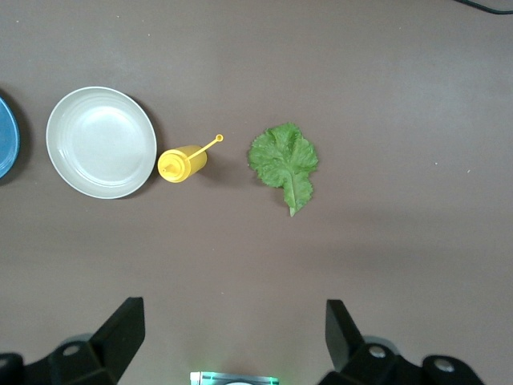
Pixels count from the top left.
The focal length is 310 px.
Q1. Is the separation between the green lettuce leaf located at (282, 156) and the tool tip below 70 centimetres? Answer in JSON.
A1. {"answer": true}

